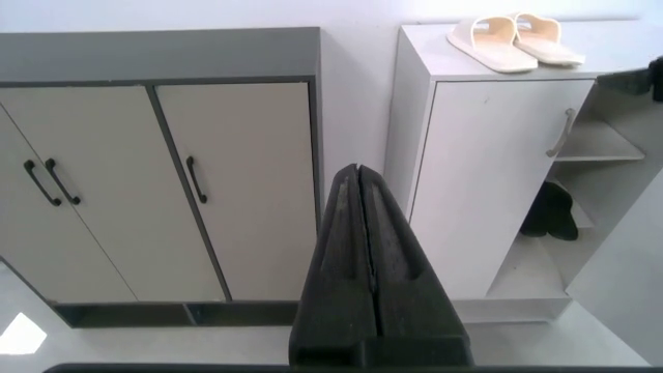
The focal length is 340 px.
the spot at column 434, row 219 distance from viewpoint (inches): 32.0
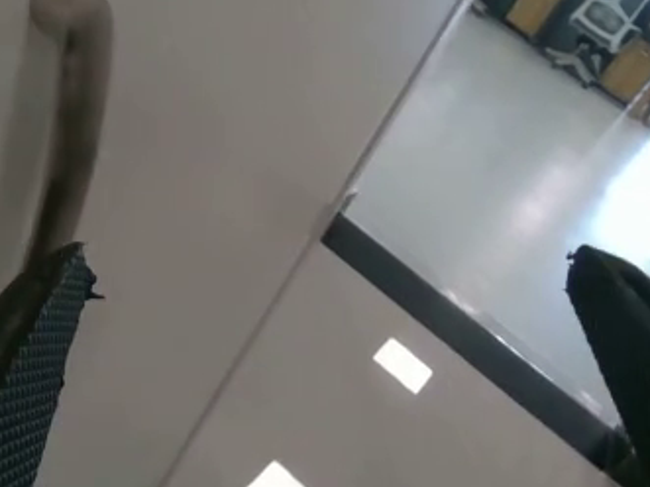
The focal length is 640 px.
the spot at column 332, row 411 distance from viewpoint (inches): 53.4
